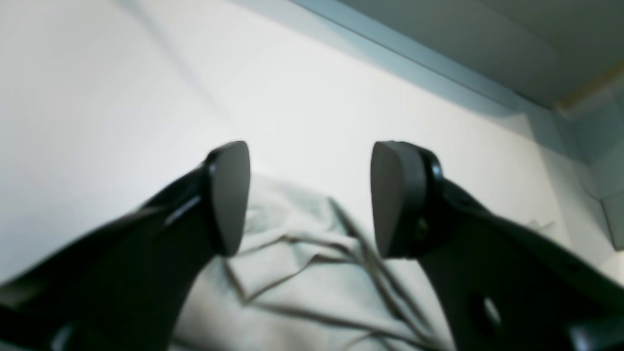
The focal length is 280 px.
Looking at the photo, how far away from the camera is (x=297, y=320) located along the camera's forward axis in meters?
0.232

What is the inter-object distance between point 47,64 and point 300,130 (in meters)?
0.251

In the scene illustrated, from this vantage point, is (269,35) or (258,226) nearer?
(258,226)

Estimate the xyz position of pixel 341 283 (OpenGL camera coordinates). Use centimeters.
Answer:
(2.8, -10.1, -25.8)

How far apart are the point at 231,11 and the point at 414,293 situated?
41.2 centimetres

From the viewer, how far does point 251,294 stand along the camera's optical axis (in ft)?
0.749

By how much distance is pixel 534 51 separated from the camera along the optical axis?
0.487 m

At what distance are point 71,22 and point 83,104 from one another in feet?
0.355

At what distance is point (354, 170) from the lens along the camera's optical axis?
0.321 meters

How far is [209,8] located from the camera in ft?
1.186

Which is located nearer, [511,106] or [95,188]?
[95,188]

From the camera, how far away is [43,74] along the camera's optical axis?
0.254 meters

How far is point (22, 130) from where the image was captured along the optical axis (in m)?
0.228

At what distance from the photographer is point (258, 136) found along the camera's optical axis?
0.298 meters

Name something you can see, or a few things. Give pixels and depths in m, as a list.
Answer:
- wrinkled t-shirt [308,275]: 0.251 m

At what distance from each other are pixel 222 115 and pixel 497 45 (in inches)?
19.58

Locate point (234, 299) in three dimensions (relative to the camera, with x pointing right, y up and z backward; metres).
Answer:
(-0.063, -0.100, -0.223)

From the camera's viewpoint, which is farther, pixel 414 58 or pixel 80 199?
pixel 414 58
